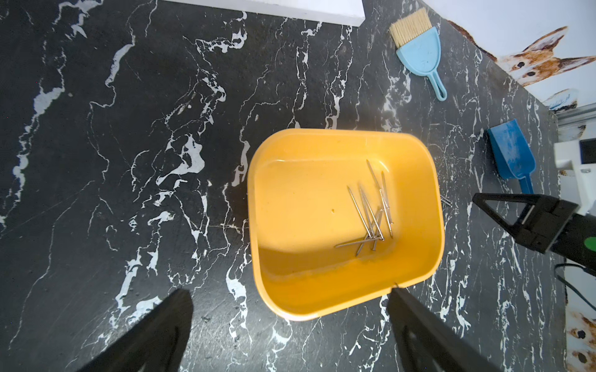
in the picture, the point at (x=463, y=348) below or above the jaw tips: Below.
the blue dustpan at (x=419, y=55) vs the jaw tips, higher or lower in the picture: Higher.
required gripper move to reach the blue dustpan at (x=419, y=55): Right by 22.9 centimeters; up by 11.0 centimeters; forward by 36.4 centimeters.
